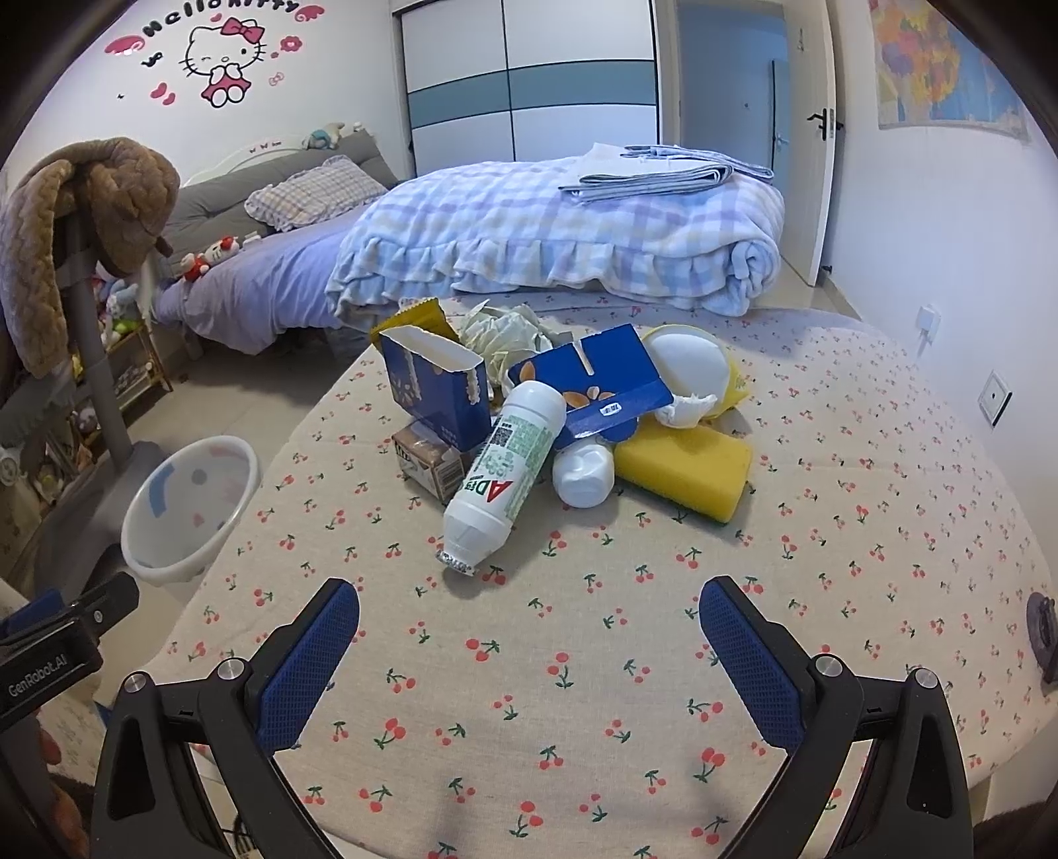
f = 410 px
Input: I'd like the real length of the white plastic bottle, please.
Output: 11.5 cm
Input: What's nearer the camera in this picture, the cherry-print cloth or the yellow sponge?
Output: the cherry-print cloth
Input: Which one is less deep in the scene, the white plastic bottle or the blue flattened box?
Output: the white plastic bottle
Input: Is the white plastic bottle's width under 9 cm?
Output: yes
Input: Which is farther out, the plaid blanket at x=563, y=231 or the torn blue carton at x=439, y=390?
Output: the plaid blanket
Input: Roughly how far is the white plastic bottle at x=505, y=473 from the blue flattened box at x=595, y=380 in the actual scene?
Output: 9.8 cm
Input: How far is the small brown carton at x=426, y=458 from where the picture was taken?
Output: 25.2 cm
